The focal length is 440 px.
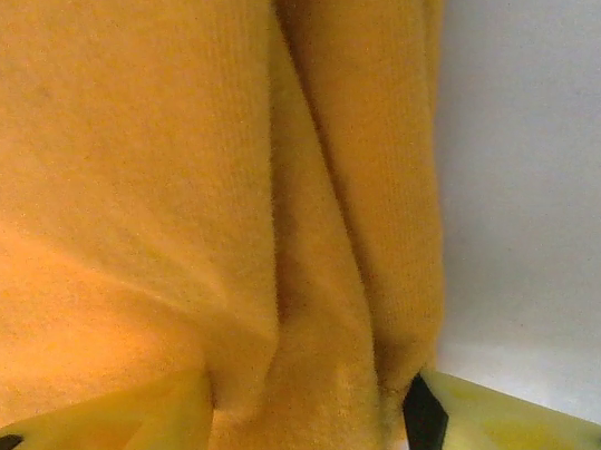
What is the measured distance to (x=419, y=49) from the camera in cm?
6.2

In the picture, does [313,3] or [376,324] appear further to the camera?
[376,324]

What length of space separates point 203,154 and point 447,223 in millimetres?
44

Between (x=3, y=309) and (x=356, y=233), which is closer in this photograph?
(x=356, y=233)

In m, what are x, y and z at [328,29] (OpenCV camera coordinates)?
(0.004, -0.028, 0.063)

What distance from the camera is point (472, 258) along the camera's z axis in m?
0.08

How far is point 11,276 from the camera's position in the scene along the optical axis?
9.4cm

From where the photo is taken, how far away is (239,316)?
0.262 ft

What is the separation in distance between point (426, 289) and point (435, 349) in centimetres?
1.8

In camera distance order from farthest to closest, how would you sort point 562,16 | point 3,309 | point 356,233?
point 3,309 > point 356,233 > point 562,16

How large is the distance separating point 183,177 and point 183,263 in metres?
0.02

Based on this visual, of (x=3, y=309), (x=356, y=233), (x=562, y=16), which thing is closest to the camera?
(x=562, y=16)

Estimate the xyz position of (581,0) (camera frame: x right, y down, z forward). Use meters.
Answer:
(0.035, -0.028, 0.054)

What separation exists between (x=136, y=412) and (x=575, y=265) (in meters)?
0.08

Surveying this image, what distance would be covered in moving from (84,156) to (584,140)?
7.7 cm

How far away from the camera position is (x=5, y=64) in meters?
0.07

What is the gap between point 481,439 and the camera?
0.06 m

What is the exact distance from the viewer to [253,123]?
2.49 inches

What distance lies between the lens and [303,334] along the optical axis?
0.09 metres

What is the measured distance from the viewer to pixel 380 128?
0.07m

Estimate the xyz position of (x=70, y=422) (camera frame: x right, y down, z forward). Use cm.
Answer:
(-3.6, 3.1, 6.8)

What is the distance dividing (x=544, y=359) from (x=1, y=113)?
0.11m
